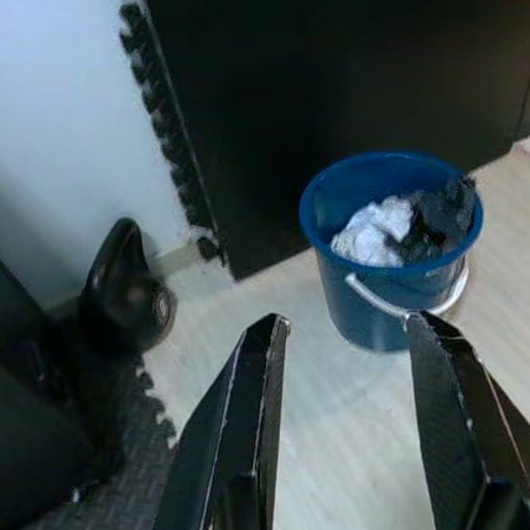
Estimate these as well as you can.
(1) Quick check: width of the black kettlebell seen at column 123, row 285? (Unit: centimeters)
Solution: Just about 16.0 centimeters.
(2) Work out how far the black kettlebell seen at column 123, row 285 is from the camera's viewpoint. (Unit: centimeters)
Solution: About 91.4 centimeters from the camera.
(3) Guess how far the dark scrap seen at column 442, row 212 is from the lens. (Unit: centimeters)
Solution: Approximately 87.3 centimeters.
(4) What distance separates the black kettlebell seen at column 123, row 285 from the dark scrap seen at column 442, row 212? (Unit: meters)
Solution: 0.580 meters
